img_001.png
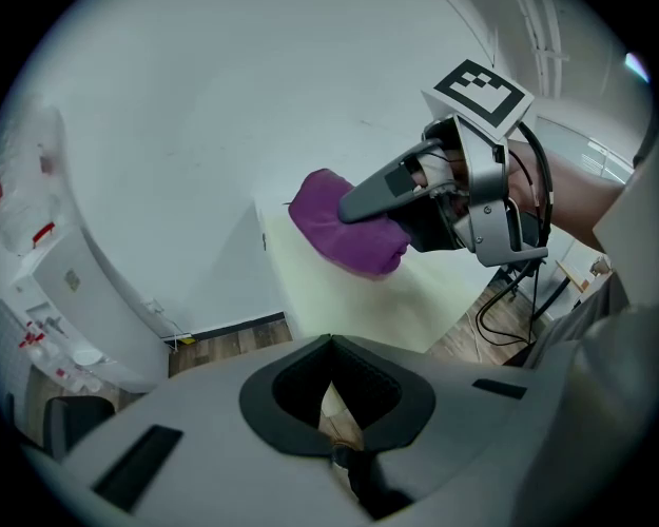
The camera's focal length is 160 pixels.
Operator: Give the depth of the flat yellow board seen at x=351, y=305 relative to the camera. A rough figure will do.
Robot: 14 cm
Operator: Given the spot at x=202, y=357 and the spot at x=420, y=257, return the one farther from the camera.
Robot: the spot at x=202, y=357
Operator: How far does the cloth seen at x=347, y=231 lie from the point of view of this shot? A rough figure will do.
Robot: 15 cm
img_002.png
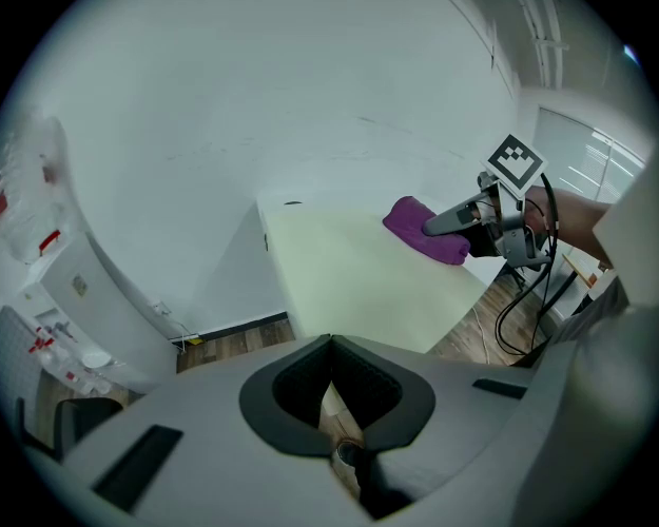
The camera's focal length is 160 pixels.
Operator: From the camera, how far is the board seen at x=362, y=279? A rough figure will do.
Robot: 17 cm
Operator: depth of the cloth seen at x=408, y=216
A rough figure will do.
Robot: 25 cm
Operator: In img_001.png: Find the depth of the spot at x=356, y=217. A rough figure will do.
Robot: 15 cm
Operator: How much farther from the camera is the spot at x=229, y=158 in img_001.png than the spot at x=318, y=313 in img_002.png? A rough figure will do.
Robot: 27 cm
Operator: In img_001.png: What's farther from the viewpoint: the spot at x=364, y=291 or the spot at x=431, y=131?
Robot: the spot at x=364, y=291
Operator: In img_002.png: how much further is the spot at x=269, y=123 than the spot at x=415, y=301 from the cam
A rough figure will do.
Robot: 24 cm
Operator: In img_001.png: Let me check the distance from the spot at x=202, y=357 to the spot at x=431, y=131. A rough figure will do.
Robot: 124 cm
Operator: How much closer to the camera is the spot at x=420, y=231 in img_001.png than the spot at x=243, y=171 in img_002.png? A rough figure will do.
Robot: 30 cm
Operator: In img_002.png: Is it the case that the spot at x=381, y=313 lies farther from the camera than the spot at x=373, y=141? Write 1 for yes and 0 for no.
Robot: 0
